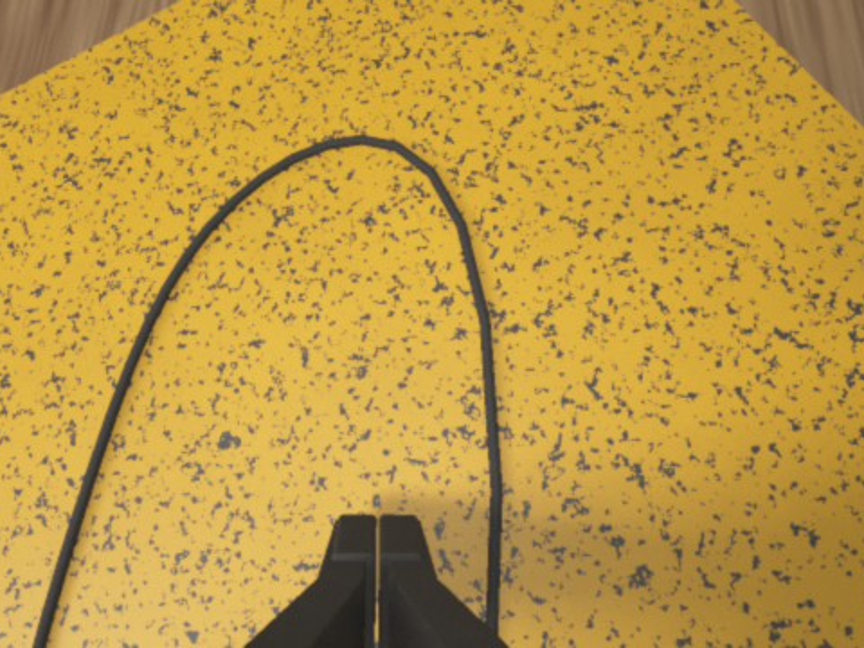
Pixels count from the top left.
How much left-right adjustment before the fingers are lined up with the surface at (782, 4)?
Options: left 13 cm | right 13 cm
right 13 cm
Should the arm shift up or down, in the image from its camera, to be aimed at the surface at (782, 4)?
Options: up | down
up
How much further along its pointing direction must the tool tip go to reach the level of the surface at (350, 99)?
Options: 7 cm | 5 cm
7 cm
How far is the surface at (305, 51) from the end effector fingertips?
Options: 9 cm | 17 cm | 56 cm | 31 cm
17 cm
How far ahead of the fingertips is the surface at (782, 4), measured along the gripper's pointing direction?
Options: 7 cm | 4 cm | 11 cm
7 cm
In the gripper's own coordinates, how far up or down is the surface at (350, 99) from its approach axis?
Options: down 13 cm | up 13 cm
up 13 cm
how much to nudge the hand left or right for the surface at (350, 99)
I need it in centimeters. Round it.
Left 1 cm
